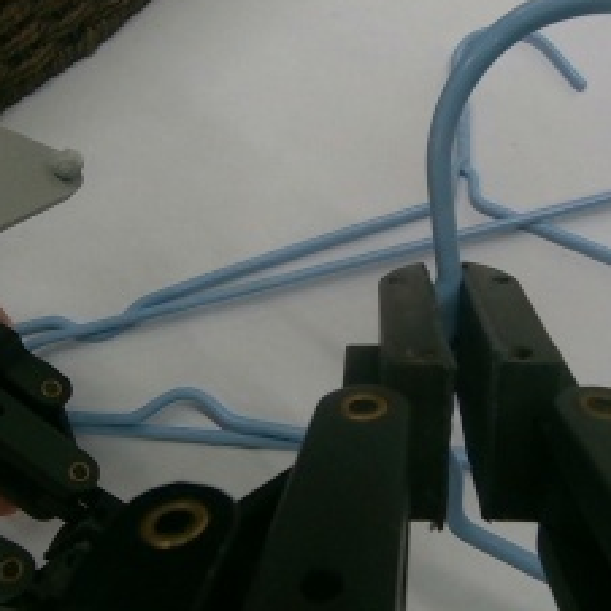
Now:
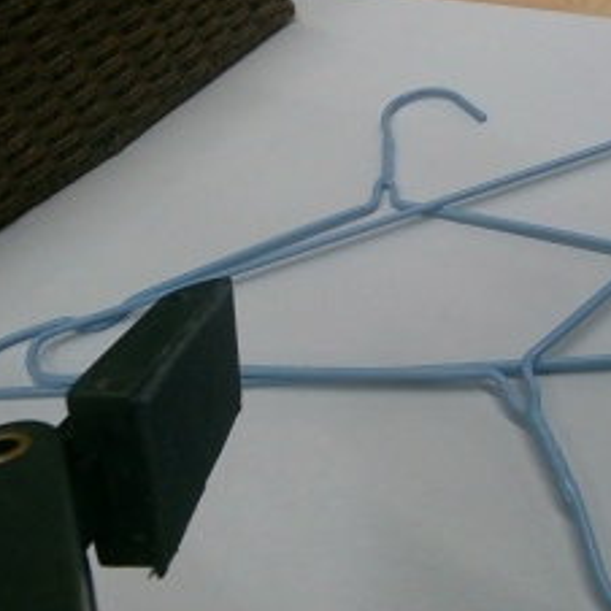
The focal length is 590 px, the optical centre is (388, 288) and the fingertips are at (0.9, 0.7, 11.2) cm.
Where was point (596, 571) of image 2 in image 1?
out of view
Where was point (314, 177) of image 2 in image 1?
[366, 142]
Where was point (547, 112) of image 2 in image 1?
out of view
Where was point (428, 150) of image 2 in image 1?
[512, 122]
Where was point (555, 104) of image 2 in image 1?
out of view
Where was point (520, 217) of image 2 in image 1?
out of view
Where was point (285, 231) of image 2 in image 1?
[342, 225]
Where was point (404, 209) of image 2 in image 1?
[495, 217]
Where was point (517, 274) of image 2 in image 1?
out of view
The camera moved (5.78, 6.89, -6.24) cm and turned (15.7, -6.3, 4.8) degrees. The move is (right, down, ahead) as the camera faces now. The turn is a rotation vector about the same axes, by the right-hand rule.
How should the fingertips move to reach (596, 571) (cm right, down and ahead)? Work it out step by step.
Same point in image 1: out of view, so can't triangulate
Depth by eye ≈ 17.1 cm
Right of the camera = (x - centre x) · depth / focal length = (596 - 388) · 17.1 / 590 = 6.0 cm
Down from the camera = (y - centre y) · depth / focal length = (571 - 288) · 17.1 / 590 = 8.2 cm
Offset = (right, down, depth) - fingertips = (6.0, 8.2, 17.1) - (0.9, 0.7, 11.2) = (5.1, 7.5, 5.9) cm
Between the fingers? no
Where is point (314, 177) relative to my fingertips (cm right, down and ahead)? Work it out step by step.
Same point in image 1: (366, 142)
Lens distortion: small
With the camera's turn undone = (366, 142) rotated by (-15.7, 6.3, -4.8) degrees = (426, 306)
Disparity in y = 306 - 177 = 129 px
Pixels from centre = 306 - 288 = 18 px
Depth = (focal length · move down - pixels from centre · move ahead) / disparity = (590 · 6.89 - 18 · (-6.24)) / 129 = (4065.1 - (-112.32)) / 129 = 4177.42 / 129 = 32.4 cm
Right of the camera = (x - centre x) · depth / focal length = (314 - 388) · 32.4 / 590 = -4.1 cm
Down from the camera = (y - centre y) · depth / focal length = (177 - 288) · 32.4 / 590 = -6.1 cm
Offset = (right, down, depth) - fingertips = (-4.1, -6.1, 32.4) - (0.9, 0.7, 11.2) = (-5.0, -6.8, 21.2) cm
Between the fingers? no
